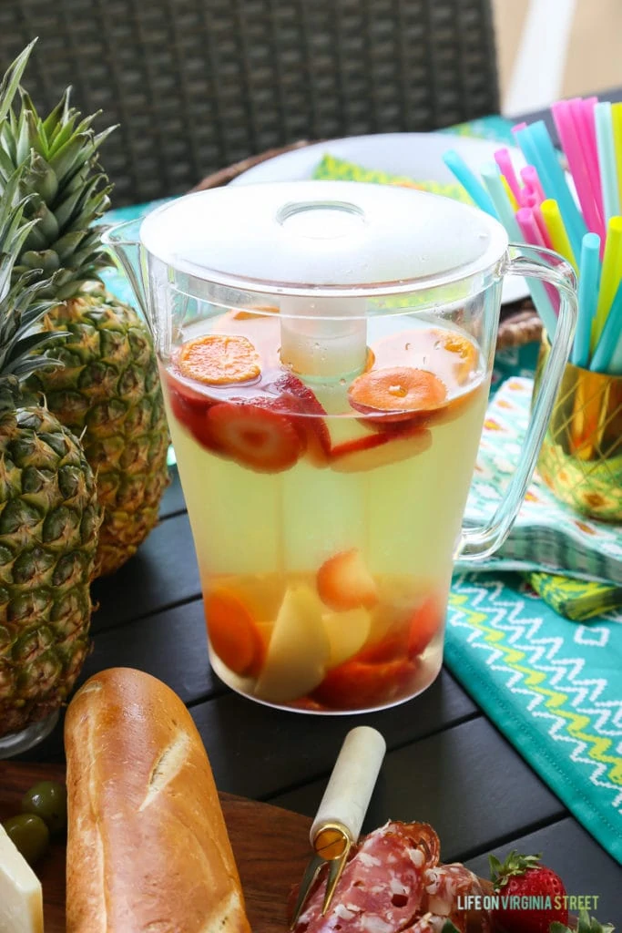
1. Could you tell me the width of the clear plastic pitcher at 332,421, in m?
0.170 metres
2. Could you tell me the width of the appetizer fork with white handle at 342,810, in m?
0.020 metres
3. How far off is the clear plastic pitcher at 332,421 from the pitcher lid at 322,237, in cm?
8.0 centimetres
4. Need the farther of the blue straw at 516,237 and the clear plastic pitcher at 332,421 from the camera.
The blue straw
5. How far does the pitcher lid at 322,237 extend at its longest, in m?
0.159 metres
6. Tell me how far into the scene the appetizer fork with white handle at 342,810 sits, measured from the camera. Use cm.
68.4 centimetres
